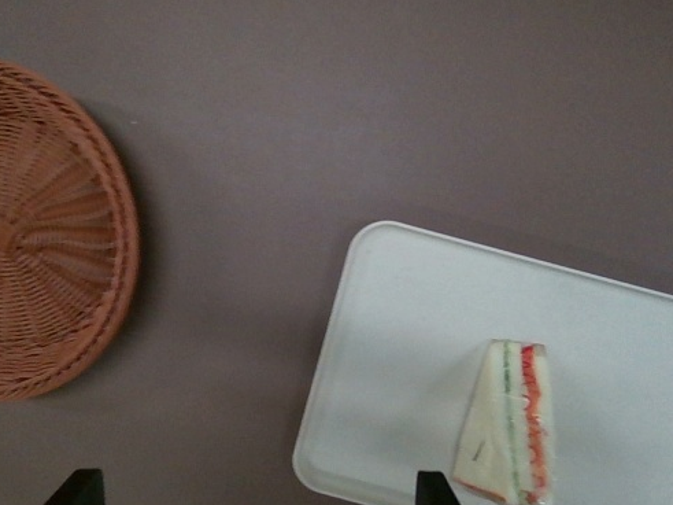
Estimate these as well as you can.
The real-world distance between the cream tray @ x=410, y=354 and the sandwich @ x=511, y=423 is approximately 10.5 centimeters.
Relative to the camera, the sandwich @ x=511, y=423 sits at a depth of 43.7 centimeters.
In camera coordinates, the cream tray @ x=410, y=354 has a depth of 49.1 centimeters.
